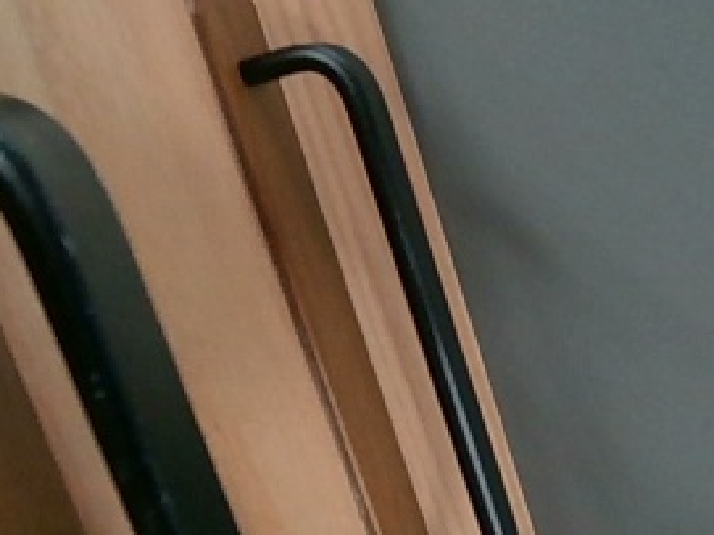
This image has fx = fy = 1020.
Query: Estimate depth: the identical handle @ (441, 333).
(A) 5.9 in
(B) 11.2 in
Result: (B) 11.2 in
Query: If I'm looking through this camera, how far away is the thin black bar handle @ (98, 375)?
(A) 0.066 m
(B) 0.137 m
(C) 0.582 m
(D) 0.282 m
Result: (B) 0.137 m
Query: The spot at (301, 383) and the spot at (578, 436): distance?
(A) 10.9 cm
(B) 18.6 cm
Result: (B) 18.6 cm
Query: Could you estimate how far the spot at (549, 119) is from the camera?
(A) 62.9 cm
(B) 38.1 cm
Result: (B) 38.1 cm
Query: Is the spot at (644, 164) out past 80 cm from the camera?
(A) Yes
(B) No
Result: (B) No
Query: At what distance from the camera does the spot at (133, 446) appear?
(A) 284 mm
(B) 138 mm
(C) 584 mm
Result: (B) 138 mm
